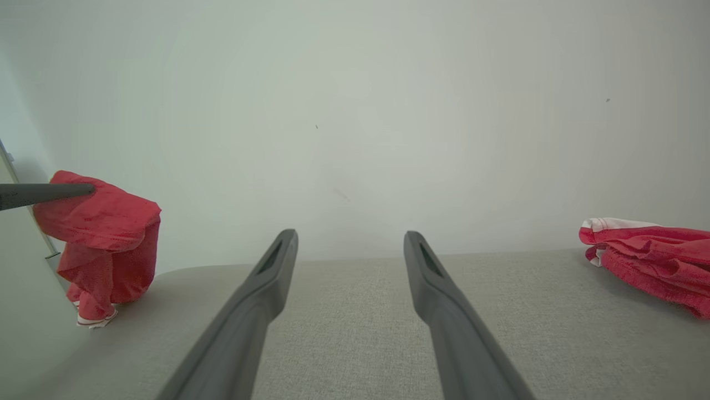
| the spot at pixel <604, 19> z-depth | 42.7cm. |
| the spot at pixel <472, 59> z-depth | 49.8cm. |
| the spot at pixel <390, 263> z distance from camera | 44.4cm. |
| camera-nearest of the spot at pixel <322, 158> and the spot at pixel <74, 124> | The spot at pixel <322, 158>. |
